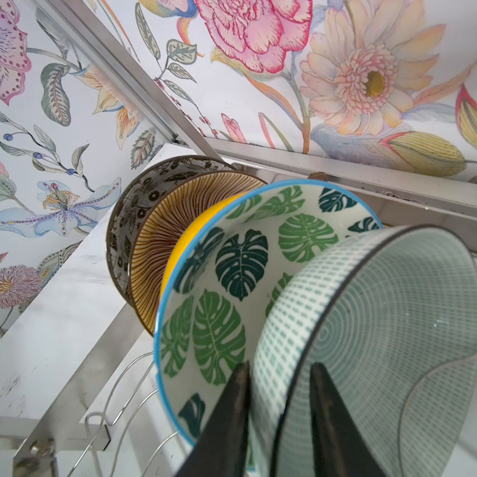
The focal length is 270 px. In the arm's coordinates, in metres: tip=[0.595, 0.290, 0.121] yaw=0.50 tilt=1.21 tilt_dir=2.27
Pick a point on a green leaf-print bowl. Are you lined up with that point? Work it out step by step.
Green leaf-print bowl: at (261, 239)
Going straight down, the gripper lands at: (355, 418)
Offset right in the image ≈ -0.016 m
Offset up in the image ≈ 0.070 m
Image right, in the arm's axes = (cos(yaw), sin(yaw)) = (cos(0.50), sin(0.50)) = (0.878, 0.479)
Image up, in the arm's axes = (-sin(yaw), cos(yaw)) = (-0.479, 0.878)
Move = offset right × image right + offset up × image up = -0.016 × (0.878, 0.479) + 0.070 × (-0.479, 0.878) = (-0.048, 0.054) m
Goal = tip + move = (0.595, 0.290) + (-0.048, 0.054) = (0.547, 0.344) m
Length of the move = √((-0.048)² + 0.054²) = 0.072 m
Lined up (within 0.02 m)? 0.072 ≥ 0.02, so no
